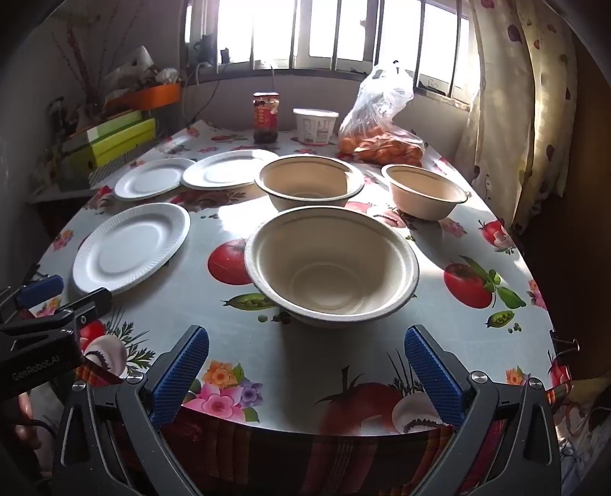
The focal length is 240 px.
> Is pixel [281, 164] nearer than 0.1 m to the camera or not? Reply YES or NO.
NO
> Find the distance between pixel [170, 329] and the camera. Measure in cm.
16.3 cm
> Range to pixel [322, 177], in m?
0.317 m
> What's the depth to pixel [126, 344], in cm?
14.5 cm
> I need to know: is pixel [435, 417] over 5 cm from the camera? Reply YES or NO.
YES
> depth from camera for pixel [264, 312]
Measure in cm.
18.5 cm
